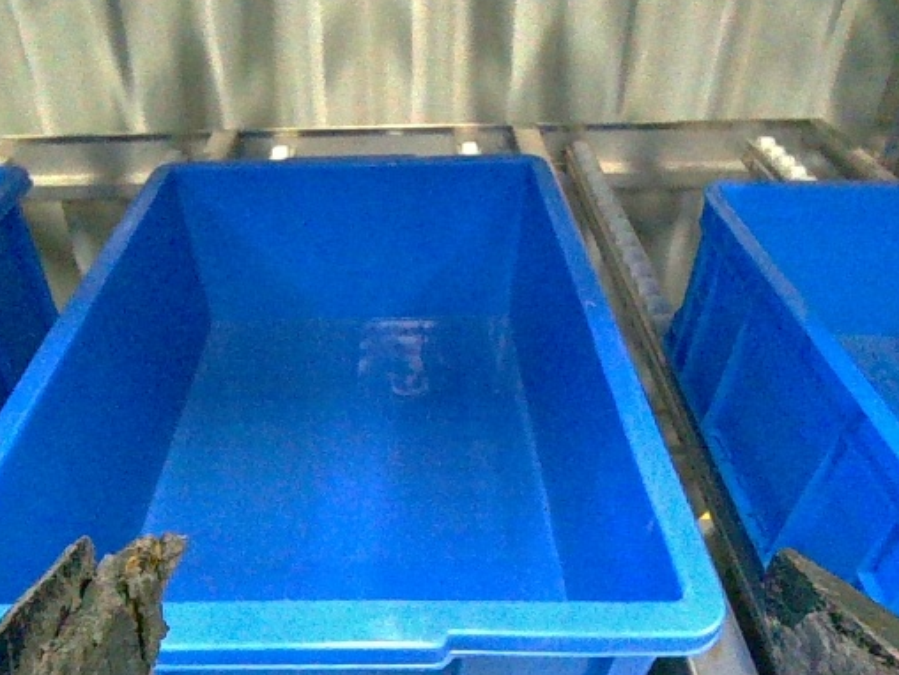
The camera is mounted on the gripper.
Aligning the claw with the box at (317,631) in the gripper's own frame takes 0.043 metres to the left and 0.147 metres down.
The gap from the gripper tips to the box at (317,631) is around 0.196 metres.
